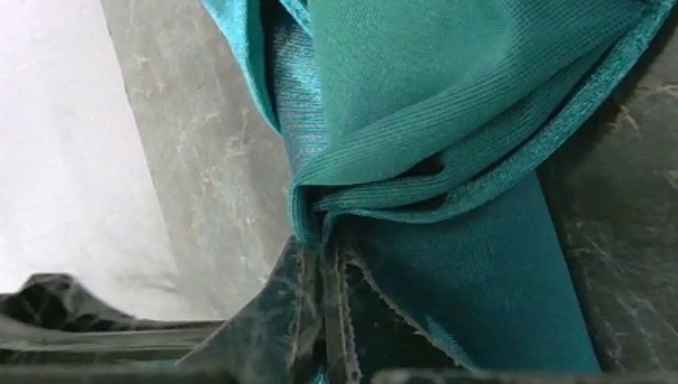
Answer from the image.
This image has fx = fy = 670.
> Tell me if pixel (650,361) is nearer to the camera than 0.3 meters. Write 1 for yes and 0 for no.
1
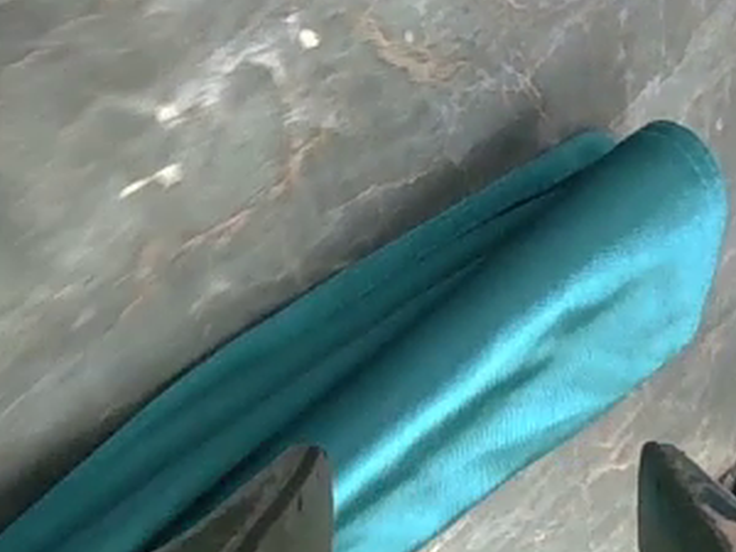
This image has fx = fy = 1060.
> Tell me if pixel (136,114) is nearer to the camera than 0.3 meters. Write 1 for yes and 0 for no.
1
